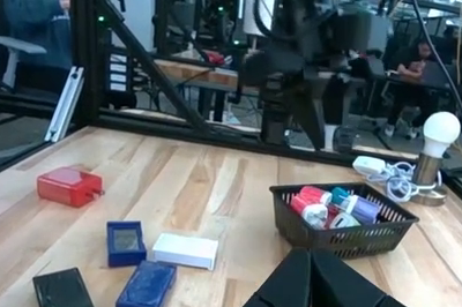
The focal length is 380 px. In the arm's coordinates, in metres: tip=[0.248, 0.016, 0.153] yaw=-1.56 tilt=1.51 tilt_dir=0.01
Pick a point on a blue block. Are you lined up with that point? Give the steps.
Blue block: pixel (140, 299)
Spot straight below the gripper: below the image
Error right in the image ≈ -0.108 m
Error up in the image ≈ 0.156 m
Image right, in the arm's axes = (cos(yaw), sin(yaw)) = (cos(-1.56), sin(-1.56)) = (0.011, -1.000)
Image up, in the arm's axes = (-sin(yaw), cos(yaw)) = (1.000, 0.011)
Move = error right × image right + error up × image up = -0.108 × (0.011, -1.000) + 0.156 × (1.000, 0.011) = (0.155, 0.110) m
Goal = tip + move = (0.248, 0.016) + (0.155, 0.110) = (0.403, 0.126) m
Distance to move = √(0.155² + 0.110²) = 0.190 m
Lined up (within 0.02 m)? 0.190 ≥ 0.02, so no
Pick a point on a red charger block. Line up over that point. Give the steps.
Red charger block: pixel (68, 185)
Spot straight below the gripper: below the image
Error right in the image ≈ -0.248 m
Error up in the image ≈ 0.318 m
Image right, in the arm's axes = (cos(yaw), sin(yaw)) = (cos(-1.56), sin(-1.56)) = (0.011, -1.000)
Image up, in the arm's axes = (-sin(yaw), cos(yaw)) = (1.000, 0.011)
Move = error right × image right + error up × image up = -0.248 × (0.011, -1.000) + 0.318 × (1.000, 0.011) = (0.315, 0.251) m
Goal = tip + move = (0.248, 0.016) + (0.315, 0.251) = (0.563, 0.267) m
Distance to move = √(0.315² + 0.251²) = 0.403 m
Lined up before the move (within 0.02 m)? 0.403 ≥ 0.02, so no
